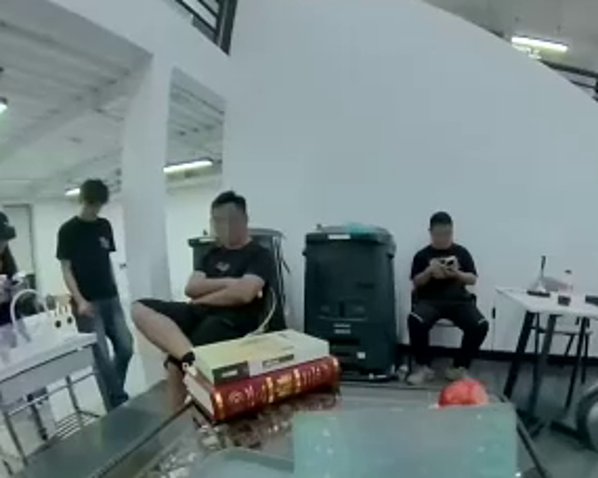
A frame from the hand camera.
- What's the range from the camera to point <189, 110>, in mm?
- Around 3957 millimetres
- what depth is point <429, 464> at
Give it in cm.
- Around 5.4 centimetres
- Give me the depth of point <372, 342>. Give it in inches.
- Around 73.7 inches
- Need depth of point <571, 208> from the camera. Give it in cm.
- Around 205.1 centimetres
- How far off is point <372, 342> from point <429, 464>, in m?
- Around 1.953 metres
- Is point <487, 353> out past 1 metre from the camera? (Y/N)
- Y
